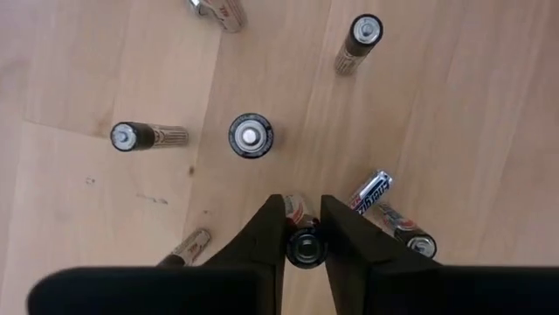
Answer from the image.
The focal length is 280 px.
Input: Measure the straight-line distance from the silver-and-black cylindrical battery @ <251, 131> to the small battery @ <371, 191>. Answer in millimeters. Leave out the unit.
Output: 67
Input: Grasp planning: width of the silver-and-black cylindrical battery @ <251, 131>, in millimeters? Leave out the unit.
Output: 14
